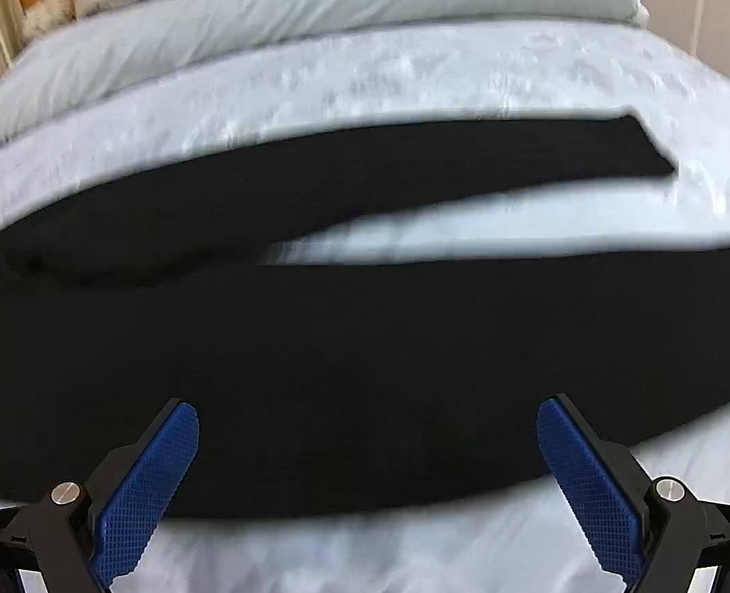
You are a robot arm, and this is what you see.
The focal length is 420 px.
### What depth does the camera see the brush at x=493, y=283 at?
I can't answer that: there isn't a brush in the photo.

